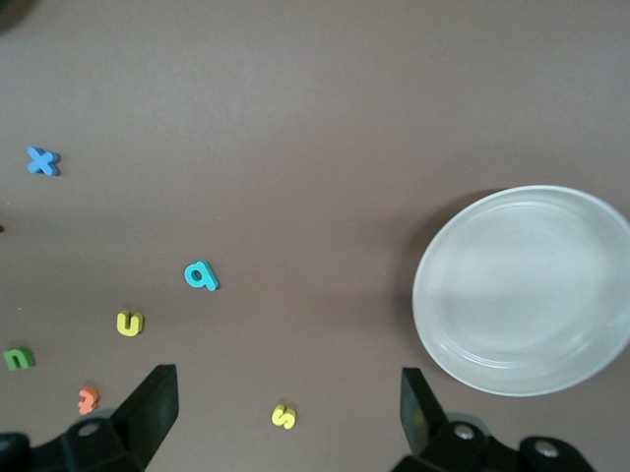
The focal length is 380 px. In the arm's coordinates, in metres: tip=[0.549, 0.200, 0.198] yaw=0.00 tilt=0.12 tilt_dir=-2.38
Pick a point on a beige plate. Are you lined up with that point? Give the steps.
Beige plate: at (522, 290)
Where the gripper would land: (323, 256)
Offset right in the picture ≈ 0.186 m
Offset up in the picture ≈ -0.031 m
Picture right, in the arm's axes = (cos(yaw), sin(yaw)) = (cos(0.00), sin(0.00)) = (1.000, 0.000)
Picture up, in the arm's axes = (-sin(yaw), cos(yaw)) = (0.000, 1.000)
Move = offset right × picture right + offset up × picture up = 0.186 × (1.000, 0.000) + (-0.031) × (0.000, 1.000) = (0.186, -0.031) m
Target = tip + move = (0.549, 0.200) + (0.186, -0.031) = (0.735, 0.169) m
Length of the move = √(0.186² + (-0.031)²) = 0.189 m
Lined up (within 0.02 m)? 0.189 ≥ 0.02, so no
